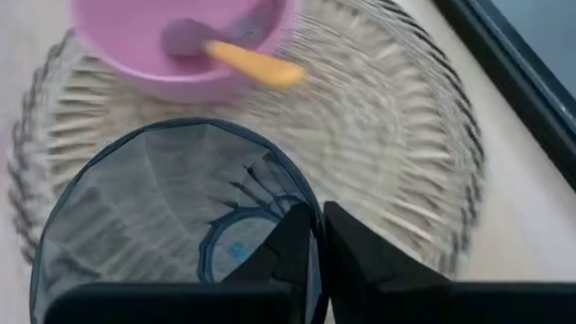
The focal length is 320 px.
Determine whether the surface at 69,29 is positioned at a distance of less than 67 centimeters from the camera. Yes.
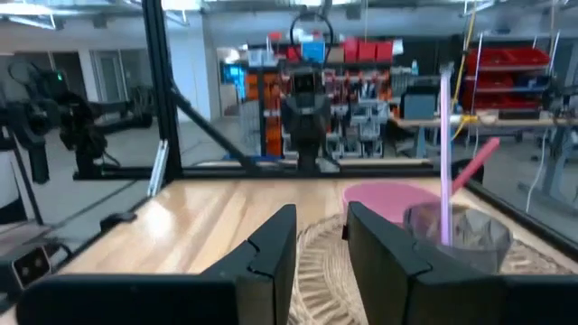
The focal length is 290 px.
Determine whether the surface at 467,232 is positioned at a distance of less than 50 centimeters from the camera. Yes.
